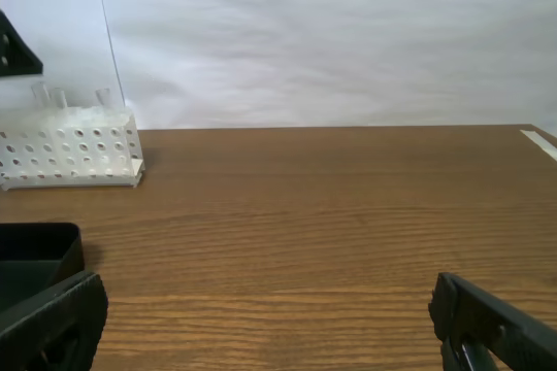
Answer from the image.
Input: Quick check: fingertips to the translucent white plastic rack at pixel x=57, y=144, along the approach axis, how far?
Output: 29 cm.
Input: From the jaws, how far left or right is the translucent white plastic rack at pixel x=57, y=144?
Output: 28 cm to the left.
